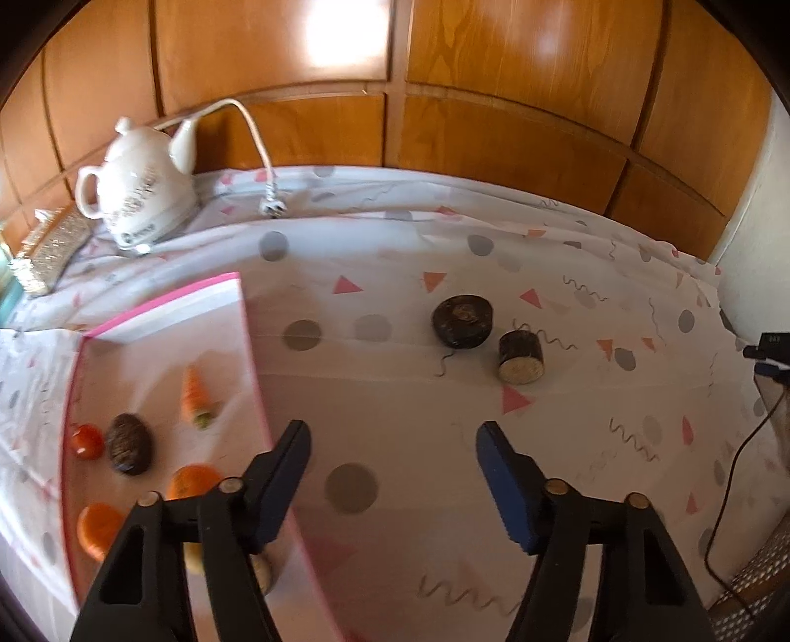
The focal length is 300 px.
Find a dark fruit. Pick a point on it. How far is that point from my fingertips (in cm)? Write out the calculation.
Where the fingertips would meet: at (392, 423), depth ≈ 13.1 cm
Dark fruit: at (462, 319), depth ≈ 22.6 cm
Forward = object depth - fingertip depth = 22.6 - 13.1 = 9.5 cm
Right of the fingertips ≈ 5.3 cm
Down from the fingertips ≈ -5.3 cm
Distance = sqrt(forward^2 + right^2 + down^2) = sqrt(9.5^2 + 5.3^2 + (-5.3)^2) = 12.1 cm
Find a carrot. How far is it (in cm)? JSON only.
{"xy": [196, 406], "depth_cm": 16.2}
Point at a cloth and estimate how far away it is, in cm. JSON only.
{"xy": [646, 400], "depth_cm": 21.6}
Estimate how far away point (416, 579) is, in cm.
13.1
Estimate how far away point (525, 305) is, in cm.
27.8
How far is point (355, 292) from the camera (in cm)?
26.3
